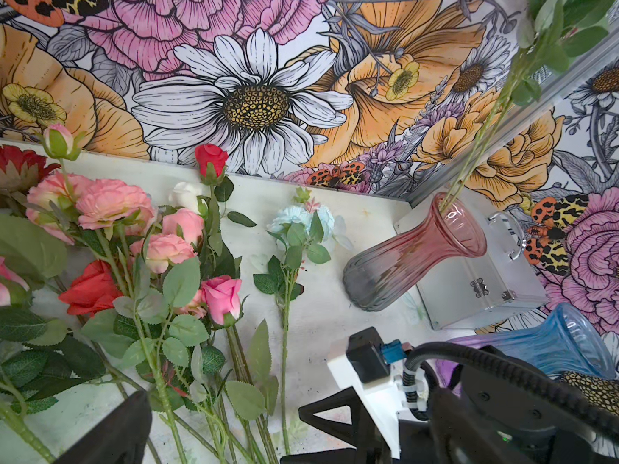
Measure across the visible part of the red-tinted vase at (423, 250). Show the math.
Physical size ≈ 22.8 cm
Endpoints: (354, 303), (471, 215)
Size in pixels = √((471 − 354)² + (303 − 215)²) = 146 px
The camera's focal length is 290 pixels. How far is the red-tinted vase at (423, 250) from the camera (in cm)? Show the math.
Depth = focal length × physical size ÷ size in pixels = 290 × 22.8 ÷ 146 = 45.3 cm
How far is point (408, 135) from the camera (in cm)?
62.3
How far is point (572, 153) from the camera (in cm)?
58.4
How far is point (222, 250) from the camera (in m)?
0.43
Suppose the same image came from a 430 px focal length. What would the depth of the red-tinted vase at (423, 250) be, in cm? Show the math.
Depth = focal length × physical size ÷ size in pixels = 430 × 22.8 ÷ 146 = 67.2 cm
